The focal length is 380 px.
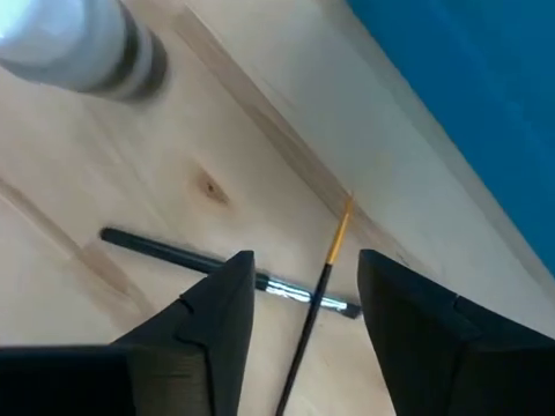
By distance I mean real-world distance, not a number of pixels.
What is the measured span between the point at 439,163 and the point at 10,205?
206 millimetres

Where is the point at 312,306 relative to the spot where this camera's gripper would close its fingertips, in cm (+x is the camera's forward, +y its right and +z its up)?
(8.2, 0.7, -3.2)

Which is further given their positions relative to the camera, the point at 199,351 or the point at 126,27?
the point at 126,27

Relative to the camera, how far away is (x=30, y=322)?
7.44 inches

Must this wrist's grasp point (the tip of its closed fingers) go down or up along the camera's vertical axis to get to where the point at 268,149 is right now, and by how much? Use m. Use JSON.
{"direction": "up", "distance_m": 0.045}

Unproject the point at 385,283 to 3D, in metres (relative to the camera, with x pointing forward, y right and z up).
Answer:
(0.085, 0.024, -0.017)

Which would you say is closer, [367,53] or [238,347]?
[238,347]

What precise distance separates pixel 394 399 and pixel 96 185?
0.156 m

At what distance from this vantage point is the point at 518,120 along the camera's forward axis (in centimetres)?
11.4

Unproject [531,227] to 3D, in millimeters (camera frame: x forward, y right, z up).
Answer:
(171, 116, -9)

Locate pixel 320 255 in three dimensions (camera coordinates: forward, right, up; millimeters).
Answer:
(188, 21, -24)

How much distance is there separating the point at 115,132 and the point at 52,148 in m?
0.030

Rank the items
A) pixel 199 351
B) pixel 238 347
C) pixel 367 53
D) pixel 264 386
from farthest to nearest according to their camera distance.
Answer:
1. pixel 264 386
2. pixel 367 53
3. pixel 238 347
4. pixel 199 351

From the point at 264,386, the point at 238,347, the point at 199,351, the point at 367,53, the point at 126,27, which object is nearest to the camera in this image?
the point at 199,351

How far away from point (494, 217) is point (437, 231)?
0.029 meters

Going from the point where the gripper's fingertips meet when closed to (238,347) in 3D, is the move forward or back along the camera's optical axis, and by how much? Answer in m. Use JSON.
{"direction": "back", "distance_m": 0.025}

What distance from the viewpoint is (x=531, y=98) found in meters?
0.177

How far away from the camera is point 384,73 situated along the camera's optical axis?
17.3cm

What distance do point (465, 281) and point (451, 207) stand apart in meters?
0.040

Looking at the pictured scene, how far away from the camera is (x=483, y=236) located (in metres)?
0.188

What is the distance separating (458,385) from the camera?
0.193ft

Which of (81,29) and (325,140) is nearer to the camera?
(81,29)

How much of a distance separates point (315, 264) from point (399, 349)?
0.109 meters

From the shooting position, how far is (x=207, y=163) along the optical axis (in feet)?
0.584

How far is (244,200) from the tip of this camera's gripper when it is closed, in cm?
8.0

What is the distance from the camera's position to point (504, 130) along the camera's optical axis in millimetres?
125

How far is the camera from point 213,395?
0.213 ft
